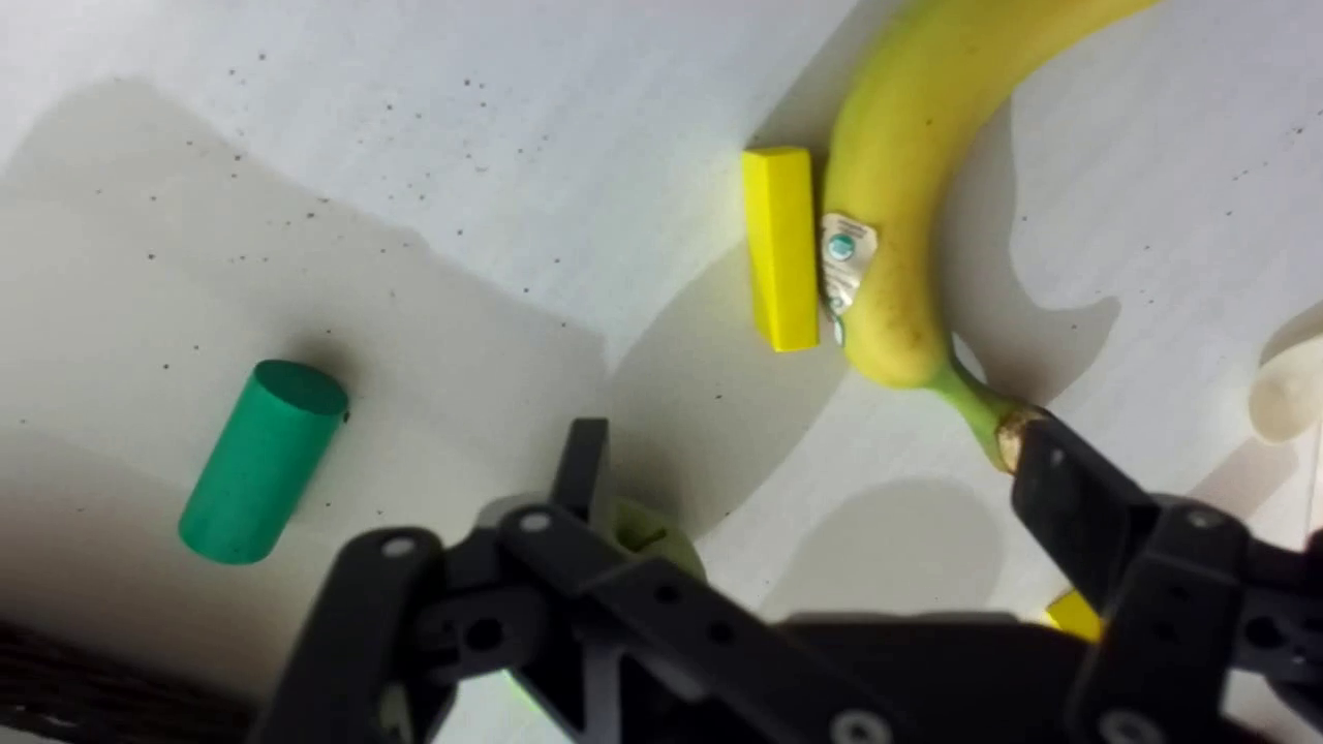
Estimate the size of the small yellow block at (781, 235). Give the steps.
Actual span ≈ 6.2 cm
Opposite edges: (775, 148), (789, 351)
Span in pixels = √((789 − 775)² + (351 − 148)²) = 203 px
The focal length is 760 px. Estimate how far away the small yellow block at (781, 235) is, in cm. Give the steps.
Distance = focal length × actual span ÷ span in pixels = 760 × 6.2 ÷ 203 = 23.2 cm
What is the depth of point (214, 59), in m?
0.216
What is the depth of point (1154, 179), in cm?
26.3
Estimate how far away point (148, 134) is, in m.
0.220
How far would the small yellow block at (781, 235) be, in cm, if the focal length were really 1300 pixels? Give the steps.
Distance = focal length × actual span ÷ span in pixels = 1300 × 6.2 ÷ 203 = 39.7 cm
